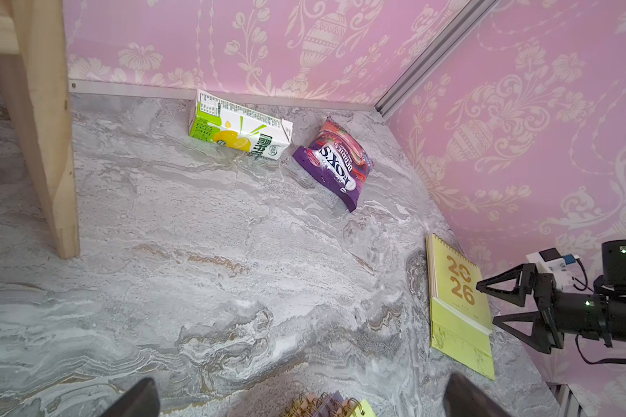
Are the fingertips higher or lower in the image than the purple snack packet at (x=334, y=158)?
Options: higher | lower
lower
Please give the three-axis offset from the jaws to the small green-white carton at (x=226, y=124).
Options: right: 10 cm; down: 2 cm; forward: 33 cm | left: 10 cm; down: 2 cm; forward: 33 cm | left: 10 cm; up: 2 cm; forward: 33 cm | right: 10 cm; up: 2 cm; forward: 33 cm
left: 10 cm; up: 2 cm; forward: 33 cm
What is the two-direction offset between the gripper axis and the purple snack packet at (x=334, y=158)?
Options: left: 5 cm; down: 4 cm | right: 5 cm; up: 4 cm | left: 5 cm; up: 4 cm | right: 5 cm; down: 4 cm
right: 5 cm; down: 4 cm
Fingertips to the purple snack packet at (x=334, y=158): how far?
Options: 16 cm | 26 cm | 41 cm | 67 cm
41 cm
